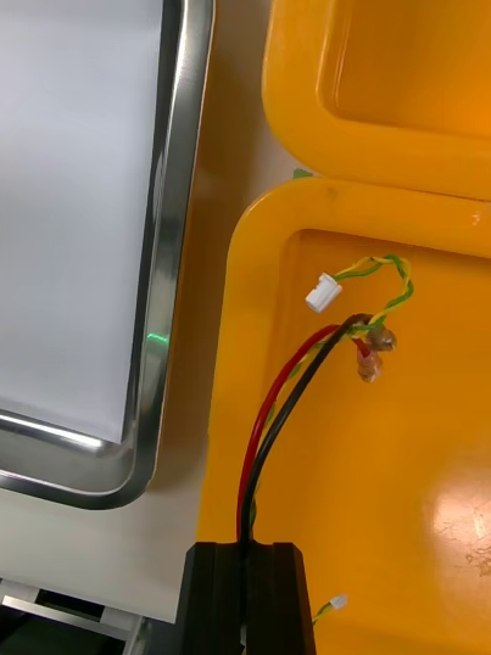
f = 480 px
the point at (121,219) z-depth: 0.215 m
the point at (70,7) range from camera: 0.188 m
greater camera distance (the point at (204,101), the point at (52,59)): the point at (52,59)
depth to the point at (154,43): 0.187 m
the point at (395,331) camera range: 0.214 m
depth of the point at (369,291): 0.211 m
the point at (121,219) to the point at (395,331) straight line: 0.132 m
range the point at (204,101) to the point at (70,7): 0.076 m
